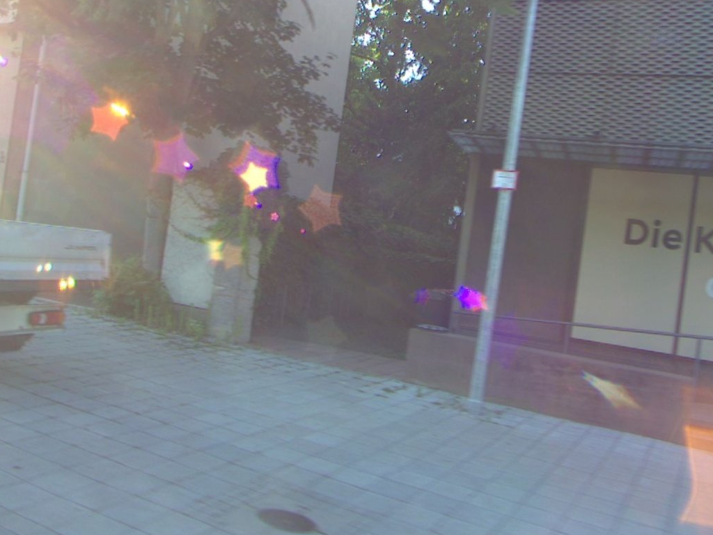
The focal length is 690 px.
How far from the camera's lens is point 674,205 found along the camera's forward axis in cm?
1019

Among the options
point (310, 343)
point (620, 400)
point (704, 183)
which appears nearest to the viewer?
point (620, 400)

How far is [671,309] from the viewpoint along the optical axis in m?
10.2

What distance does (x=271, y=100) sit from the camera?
37.2 feet

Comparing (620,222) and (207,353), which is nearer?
(207,353)

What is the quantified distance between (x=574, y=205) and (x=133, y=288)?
677 cm

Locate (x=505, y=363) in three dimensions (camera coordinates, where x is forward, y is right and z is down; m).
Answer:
(7.98, 1.70, 1.05)

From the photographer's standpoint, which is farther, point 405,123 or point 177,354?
point 405,123

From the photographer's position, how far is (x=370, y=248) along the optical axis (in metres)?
16.9

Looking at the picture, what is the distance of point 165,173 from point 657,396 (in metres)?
7.34

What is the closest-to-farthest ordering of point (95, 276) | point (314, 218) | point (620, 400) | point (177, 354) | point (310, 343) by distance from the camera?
point (95, 276) → point (620, 400) → point (177, 354) → point (310, 343) → point (314, 218)

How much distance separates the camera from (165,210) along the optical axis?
1049cm

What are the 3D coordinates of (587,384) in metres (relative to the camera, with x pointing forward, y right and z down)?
(7.55, 2.49, 1.22)

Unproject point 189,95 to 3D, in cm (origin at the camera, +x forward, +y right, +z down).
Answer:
(1083, -268, -265)

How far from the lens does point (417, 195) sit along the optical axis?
25.5 meters

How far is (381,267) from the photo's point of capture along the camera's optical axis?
16.6 metres

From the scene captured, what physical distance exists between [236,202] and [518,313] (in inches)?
179

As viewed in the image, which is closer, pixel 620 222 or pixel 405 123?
pixel 620 222

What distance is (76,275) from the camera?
221 inches

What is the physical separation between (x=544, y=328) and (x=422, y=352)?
9.73ft

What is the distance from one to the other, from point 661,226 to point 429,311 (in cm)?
359

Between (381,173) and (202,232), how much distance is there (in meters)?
16.5

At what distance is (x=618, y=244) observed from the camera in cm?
1045
